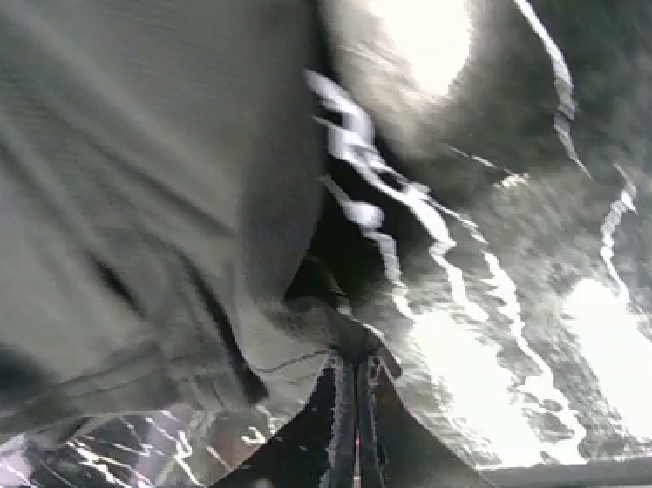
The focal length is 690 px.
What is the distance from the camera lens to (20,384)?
266 millimetres

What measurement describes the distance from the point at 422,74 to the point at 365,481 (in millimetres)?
82

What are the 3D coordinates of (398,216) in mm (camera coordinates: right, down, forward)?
(17, -6, 160)

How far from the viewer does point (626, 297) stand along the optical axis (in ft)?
0.496

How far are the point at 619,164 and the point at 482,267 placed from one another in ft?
0.136

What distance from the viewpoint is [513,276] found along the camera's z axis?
0.521ft

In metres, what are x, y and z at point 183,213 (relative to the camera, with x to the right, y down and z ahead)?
(-0.037, -0.008, 0.180)

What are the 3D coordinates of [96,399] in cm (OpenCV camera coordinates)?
(-8.5, 5.8, 25.6)

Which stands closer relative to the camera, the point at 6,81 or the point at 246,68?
the point at 246,68

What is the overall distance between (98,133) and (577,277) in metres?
0.120

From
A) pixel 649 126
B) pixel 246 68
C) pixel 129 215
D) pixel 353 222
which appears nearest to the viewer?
pixel 649 126

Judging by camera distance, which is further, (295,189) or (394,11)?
(295,189)

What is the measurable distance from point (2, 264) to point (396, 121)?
146 millimetres

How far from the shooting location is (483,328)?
17.3 cm

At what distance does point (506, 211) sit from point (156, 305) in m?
0.111

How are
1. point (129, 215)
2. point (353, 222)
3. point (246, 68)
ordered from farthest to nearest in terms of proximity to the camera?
point (129, 215) → point (353, 222) → point (246, 68)

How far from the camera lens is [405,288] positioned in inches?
6.85

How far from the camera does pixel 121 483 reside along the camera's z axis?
1.063 ft

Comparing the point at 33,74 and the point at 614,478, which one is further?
the point at 614,478

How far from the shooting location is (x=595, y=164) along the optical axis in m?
0.134

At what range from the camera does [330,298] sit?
0.185 m

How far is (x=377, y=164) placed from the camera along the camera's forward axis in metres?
0.153

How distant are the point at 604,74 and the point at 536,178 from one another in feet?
0.085
